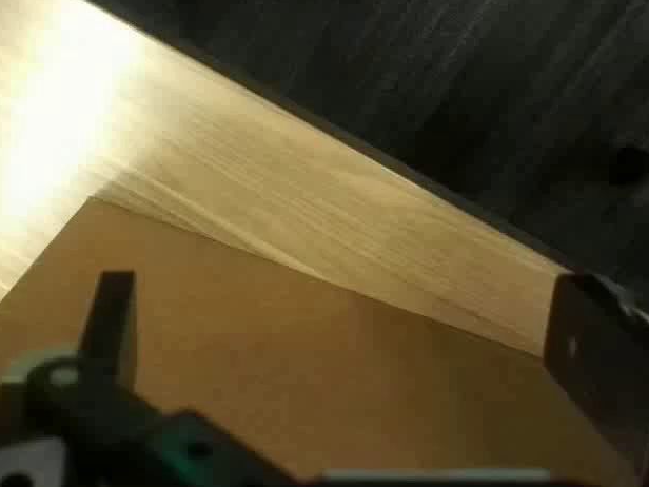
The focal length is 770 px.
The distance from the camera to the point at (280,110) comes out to 587 millimeters.
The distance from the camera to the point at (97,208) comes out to 624 millimeters.
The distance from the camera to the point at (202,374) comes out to 500 millimeters.
